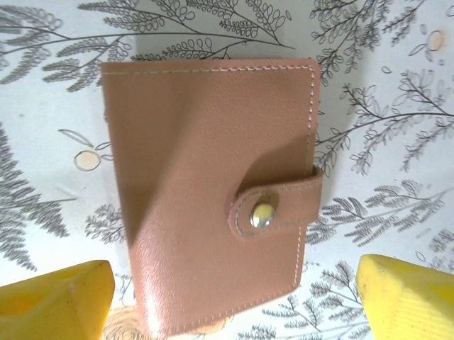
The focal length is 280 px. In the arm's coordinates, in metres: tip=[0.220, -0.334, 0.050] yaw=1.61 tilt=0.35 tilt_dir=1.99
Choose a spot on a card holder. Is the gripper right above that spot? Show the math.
Card holder: pixel (213, 191)
Where the gripper would land: (224, 251)
Gap right in the image: about -0.003 m
Gap up in the image: about 0.025 m
Image right, in the arm's axes = (cos(yaw), sin(yaw)) = (cos(1.61), sin(1.61)) = (-0.039, 0.999)
Image up, in the arm's axes = (-sin(yaw), cos(yaw)) = (-0.999, -0.039)
Move = gap right * image right + gap up * image up = -0.003 * (-0.039, 0.999) + 0.025 * (-0.999, -0.039) = (-0.025, -0.004) m
Goal = tip + move = (0.220, -0.334) + (-0.025, -0.004) = (0.195, -0.338) m
Length of the move = sqrt((-0.025)^2 + (-0.004)^2) = 0.025 m
Lined up (within 0.02 m)? 0.025 >= 0.02, so no
